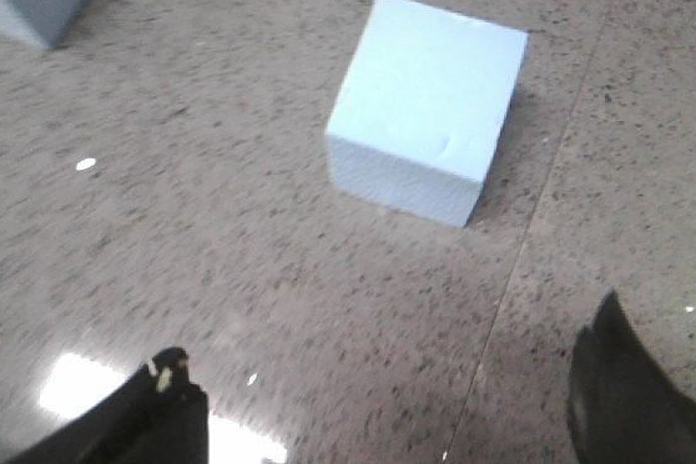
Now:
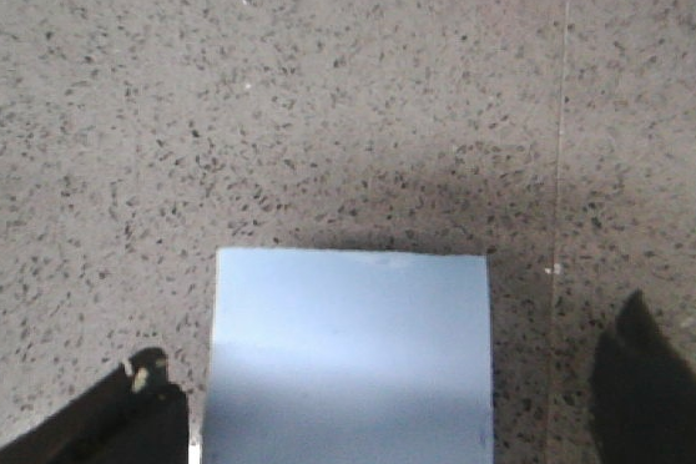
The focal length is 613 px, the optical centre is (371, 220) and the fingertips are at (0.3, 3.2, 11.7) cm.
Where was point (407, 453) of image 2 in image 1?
[451, 117]
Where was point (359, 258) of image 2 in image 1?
[454, 17]
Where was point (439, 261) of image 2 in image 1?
[499, 29]
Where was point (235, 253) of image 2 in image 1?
out of view
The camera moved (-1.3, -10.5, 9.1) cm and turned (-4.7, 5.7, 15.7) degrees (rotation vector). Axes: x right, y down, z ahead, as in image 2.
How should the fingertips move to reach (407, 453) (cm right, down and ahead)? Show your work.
Match in image 1: (451, 117)
Lens distortion: small
Corrected for the turn = (451, 117) rotated by (4.7, -5.7, -15.7) degrees = (353, 56)
Parallax in y = 56 − 453 = -397 px
Pixels from centre = 56 − 220 = -164 px
Depth = (focal length × move down − pixels from centre × move ahead) / parallax = (613 × (-10.5) − (-164) × 9.1) / (-397) = (-6436.5 − (-1492.4)) / (-397) = -4944.1 / (-397) = 12.5 cm
Right of the camera = (x − centre x) × depth / focal length = (407 − 371) × 12.5 / 613 = 0.7 cm
Down from the camera = (y − centre y) × depth / focal length = (453 − 220) × 12.5 / 613 = 4.8 cm
From the fingertips = (right, down, depth) − fingertips = (0.7, 4.8, 12.5) − (0.3, 3.2, 11.7) = (0.4, 1.6, 0.8) cm
Between the fingers? maybe
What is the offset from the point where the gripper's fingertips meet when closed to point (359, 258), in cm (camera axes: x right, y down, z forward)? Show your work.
Match in image 1: (454, 17)
Lens distortion: small
Corrected for the turn = (454, 17) rotated by (4.7, -5.7, -15.7) degrees = (328, -46)
Parallax in y = -46 − 258 = -304 px
Pixels from centre = -46 − 220 = -266 px
Depth = (focal length × move down − pixels from centre × move ahead) / parallax = (613 × (-10.5) − (-266) × 9.1) / (-304) = (-6436.5 − (-2420.6)) / (-304) = -4015.9 / (-304) = 13.2 cm
Right of the camera = (x − centre x) × depth / focal length = (359 − 371) × 13.2 / 613 = -0.3 cm
Down from the camera = (y − centre y) × depth / focal length = (258 − 220) × 13.2 / 613 = 0.8 cm
From the fingertips = (right, down, depth) − fingertips = (-0.3, 0.8, 13.2) − (0.3, 3.2, 11.7) = (-0.6, -2.4, 1.5) cm
Between the fingers? no
